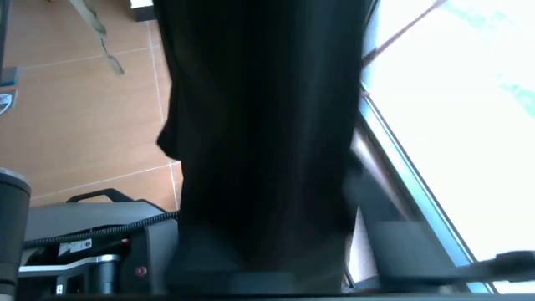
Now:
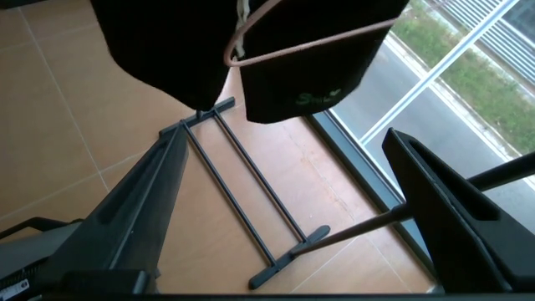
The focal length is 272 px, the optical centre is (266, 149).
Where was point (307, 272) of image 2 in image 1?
out of view
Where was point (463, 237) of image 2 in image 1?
on the gripper
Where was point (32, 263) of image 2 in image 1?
[98, 226]
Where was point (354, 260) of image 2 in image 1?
out of view
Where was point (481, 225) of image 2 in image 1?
on the gripper
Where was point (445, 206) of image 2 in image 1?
on the gripper
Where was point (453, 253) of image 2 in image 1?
on the gripper
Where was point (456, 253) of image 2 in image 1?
on the gripper
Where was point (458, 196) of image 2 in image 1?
on the gripper
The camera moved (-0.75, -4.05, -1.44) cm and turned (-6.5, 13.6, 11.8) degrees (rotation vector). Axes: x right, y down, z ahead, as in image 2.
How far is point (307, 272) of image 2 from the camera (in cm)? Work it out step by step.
Match in image 1: out of view, so can't triangulate
Depth by eye ≈ 106.8 cm
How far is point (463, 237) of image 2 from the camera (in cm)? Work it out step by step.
Match in image 1: it moves with the camera, so can't triangulate
Depth by eye ≈ 10.6 cm
